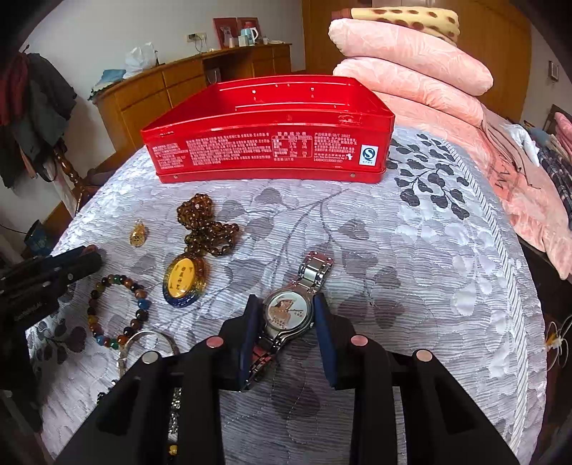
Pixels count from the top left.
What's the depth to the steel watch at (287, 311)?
About 11.2 centimeters
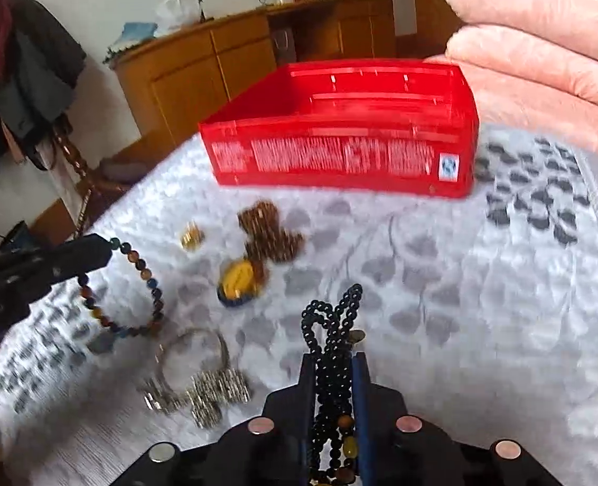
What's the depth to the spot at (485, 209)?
About 22.8 centimeters
